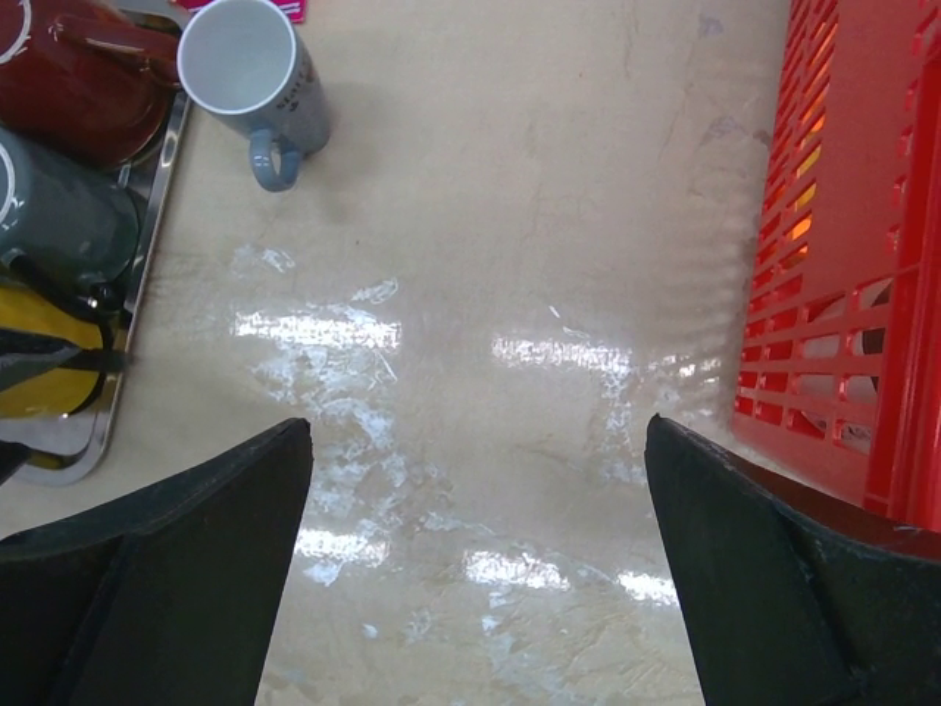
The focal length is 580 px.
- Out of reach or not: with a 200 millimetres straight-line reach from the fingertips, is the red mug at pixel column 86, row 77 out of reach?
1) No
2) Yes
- 2)
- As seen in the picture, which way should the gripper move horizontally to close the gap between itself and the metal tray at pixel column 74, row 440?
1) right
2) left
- 2)
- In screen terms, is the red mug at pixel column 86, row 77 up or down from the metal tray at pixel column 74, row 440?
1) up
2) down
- 1)
